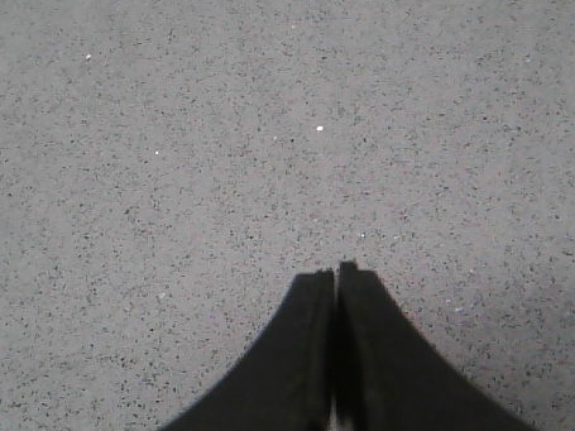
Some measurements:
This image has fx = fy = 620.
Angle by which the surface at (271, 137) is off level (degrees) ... 0 degrees
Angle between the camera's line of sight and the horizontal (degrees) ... 61 degrees
